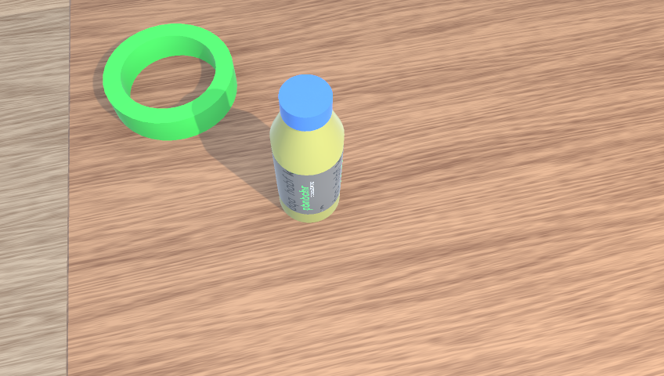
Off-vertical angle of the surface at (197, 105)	90 degrees
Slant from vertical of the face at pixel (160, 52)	0 degrees
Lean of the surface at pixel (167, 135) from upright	0 degrees
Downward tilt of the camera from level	62 degrees
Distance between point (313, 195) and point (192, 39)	19cm
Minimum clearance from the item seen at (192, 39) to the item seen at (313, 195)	8cm
